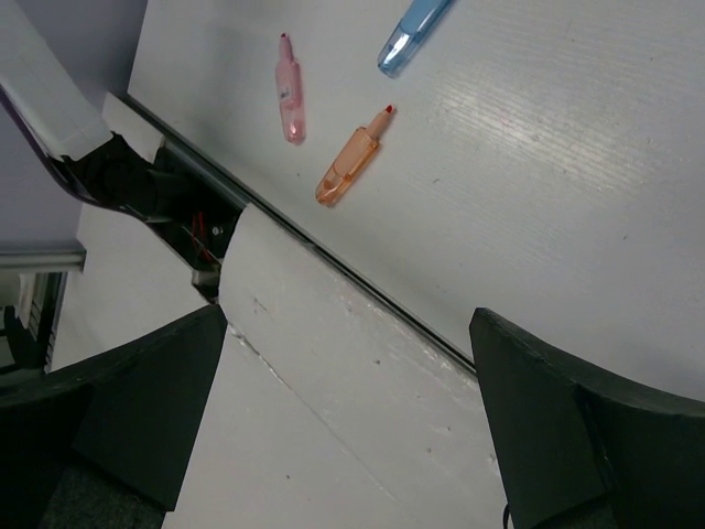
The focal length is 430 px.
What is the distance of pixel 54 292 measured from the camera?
85.6cm

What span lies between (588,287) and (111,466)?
293 mm

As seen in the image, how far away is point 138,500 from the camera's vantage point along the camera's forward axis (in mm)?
94

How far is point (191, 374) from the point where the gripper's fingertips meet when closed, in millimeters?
52

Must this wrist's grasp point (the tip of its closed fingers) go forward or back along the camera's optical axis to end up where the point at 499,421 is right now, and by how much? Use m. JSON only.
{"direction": "back", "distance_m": 0.030}

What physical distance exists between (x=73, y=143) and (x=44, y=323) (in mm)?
669

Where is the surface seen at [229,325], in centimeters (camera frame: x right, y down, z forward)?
(-16.2, 7.9, 52.9)

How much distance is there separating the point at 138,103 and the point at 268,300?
40.7cm

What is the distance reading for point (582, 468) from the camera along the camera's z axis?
0.07 meters

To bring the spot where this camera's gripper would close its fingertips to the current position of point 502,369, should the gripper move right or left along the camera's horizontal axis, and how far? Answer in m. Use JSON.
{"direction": "right", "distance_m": 0.044}

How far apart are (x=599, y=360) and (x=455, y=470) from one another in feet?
0.48

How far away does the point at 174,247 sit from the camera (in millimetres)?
581

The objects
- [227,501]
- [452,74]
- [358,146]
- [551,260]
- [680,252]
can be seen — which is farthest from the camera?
[227,501]

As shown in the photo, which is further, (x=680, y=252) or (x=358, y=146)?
(x=358, y=146)

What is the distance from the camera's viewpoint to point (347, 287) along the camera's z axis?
41.2cm

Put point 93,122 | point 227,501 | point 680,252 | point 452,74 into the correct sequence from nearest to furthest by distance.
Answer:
point 680,252, point 452,74, point 93,122, point 227,501

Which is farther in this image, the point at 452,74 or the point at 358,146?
the point at 358,146

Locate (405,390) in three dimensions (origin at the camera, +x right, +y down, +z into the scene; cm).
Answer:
(3.8, 11.3, 37.7)

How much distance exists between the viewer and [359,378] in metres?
0.41

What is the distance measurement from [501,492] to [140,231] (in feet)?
1.92

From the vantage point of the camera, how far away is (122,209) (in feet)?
1.52

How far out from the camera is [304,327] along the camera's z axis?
44.8 cm

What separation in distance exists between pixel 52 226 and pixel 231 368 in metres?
0.47

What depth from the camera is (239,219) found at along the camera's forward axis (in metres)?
0.50

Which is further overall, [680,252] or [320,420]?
[320,420]

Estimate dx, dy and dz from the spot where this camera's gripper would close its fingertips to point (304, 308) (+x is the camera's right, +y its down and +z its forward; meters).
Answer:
(-0.053, 0.029, 0.297)

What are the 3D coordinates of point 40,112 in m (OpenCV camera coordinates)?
(-0.291, -0.134, 0.386)
